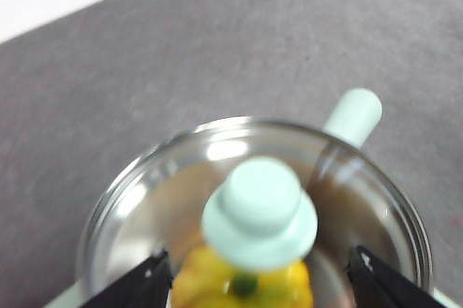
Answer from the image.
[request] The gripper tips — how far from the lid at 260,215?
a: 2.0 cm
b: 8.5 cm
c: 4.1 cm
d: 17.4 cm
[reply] c
